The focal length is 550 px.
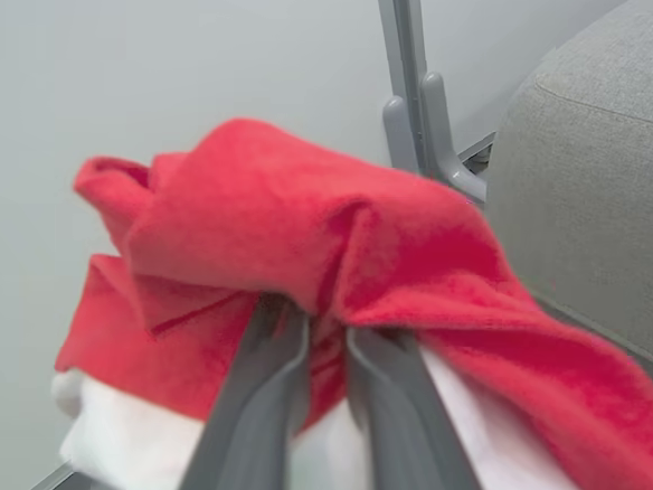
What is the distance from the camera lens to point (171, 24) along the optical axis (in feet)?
1.667

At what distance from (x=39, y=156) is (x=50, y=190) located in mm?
34

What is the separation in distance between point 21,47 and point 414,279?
0.466 meters

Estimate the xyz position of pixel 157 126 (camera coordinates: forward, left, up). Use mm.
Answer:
(539, 166, 117)

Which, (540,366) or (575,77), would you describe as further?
(575,77)

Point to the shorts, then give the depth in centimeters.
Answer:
[342, 261], 8.6 centimeters

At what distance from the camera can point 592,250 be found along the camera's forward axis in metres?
0.478

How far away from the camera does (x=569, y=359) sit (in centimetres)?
9.6

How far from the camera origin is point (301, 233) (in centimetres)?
8.5

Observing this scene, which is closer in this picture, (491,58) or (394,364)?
(394,364)

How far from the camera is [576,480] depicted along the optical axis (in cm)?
9.1

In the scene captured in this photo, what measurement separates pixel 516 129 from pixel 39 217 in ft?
1.484

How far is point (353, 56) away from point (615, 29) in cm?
29.1

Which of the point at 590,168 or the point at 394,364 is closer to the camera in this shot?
the point at 394,364

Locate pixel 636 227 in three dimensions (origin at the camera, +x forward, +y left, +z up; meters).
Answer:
(0.427, -0.248, 0.014)

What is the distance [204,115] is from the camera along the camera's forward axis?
565mm

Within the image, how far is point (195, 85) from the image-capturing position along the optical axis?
0.546 metres

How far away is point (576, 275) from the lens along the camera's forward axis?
51.1cm
